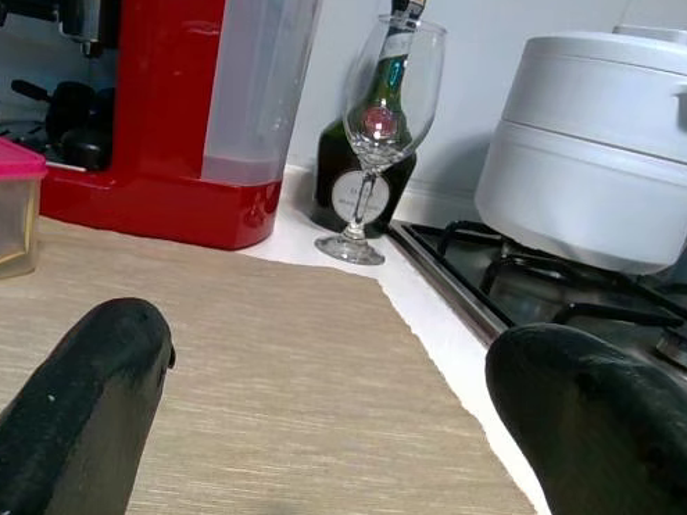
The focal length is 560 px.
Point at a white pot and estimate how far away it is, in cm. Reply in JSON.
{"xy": [587, 201], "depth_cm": 46.4}
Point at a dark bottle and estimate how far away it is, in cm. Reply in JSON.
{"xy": [337, 174], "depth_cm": 56.5}
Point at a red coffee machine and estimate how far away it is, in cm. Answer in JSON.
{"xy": [214, 38], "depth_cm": 39.0}
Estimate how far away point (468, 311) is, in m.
0.44
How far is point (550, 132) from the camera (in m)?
0.47
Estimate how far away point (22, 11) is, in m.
0.43
